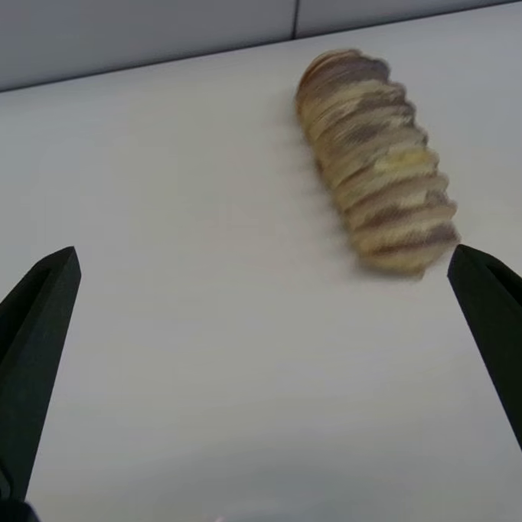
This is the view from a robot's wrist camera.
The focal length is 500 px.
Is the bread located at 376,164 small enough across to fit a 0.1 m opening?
yes

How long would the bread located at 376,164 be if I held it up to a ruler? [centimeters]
15.1 cm

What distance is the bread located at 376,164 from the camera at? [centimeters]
28.5 cm

